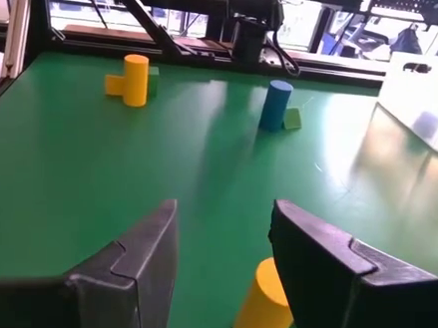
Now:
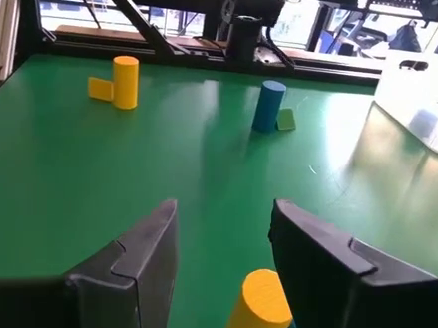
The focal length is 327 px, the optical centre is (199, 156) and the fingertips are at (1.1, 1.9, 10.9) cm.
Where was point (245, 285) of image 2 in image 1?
[259, 271]
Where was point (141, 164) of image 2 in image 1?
[150, 161]
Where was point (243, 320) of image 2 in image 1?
[258, 305]
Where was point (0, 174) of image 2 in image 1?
[14, 171]
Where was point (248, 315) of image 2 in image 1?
[263, 300]
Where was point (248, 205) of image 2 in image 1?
[252, 203]
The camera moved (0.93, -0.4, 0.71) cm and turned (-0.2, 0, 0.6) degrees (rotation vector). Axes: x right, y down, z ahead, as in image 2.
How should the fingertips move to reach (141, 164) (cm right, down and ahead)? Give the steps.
In image 1: (150, 161)
Lens distortion: small
With the camera's turn undone = (150, 161) rotated by (0.2, 0, -0.6) degrees = (150, 160)
Shift in x = 150 - 141 = 9 px, too small to triangulate
Depth ~ 33.2 cm
Right of the camera = (x - centre x) * depth / focal length = (141 - 199) * 33.2 / 327 = -5.9 cm
Down from the camera = (y - centre y) * depth / focal length = (164 - 156) * 33.2 / 327 = 0.8 cm
Offset = (right, down, depth) - fingertips = (-5.9, 0.8, 33.2) - (1.1, 1.9, 10.9) = (-7.0, -1.1, 22.3) cm
Between the fingers? no
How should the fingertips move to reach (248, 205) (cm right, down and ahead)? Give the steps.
In image 1: (252, 203)
Lens distortion: small
With the camera's turn undone = (252, 203) rotated by (0.2, 0, -0.6) degrees = (252, 201)
Shift in x = 252 - 248 = 4 px, too small to triangulate
Depth ~ 30.7 cm
Right of the camera = (x - centre x) * depth / focal length = (248 - 199) * 30.7 / 327 = 4.6 cm
Down from the camera = (y - centre y) * depth / focal length = (205 - 156) * 30.7 / 327 = 4.6 cm
Offset = (right, down, depth) - fingertips = (4.6, 4.6, 30.7) - (1.1, 1.9, 10.9) = (3.5, 2.7, 19.8) cm
Between the fingers? no
